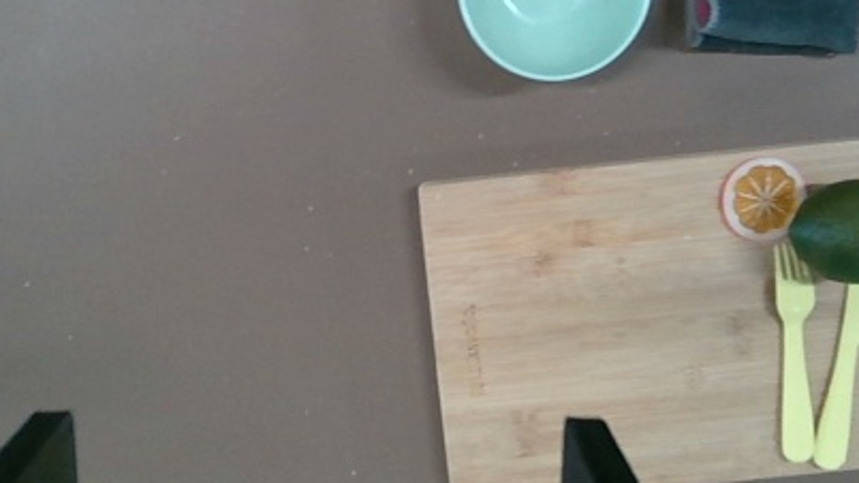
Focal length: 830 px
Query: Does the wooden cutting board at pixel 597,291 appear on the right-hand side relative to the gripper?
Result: yes
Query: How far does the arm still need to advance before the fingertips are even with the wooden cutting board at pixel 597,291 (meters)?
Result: 0.401 meters
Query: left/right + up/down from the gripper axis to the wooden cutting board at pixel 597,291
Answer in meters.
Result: 0.165 meters right and 0.096 meters down
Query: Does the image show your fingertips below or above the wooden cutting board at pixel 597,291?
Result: below
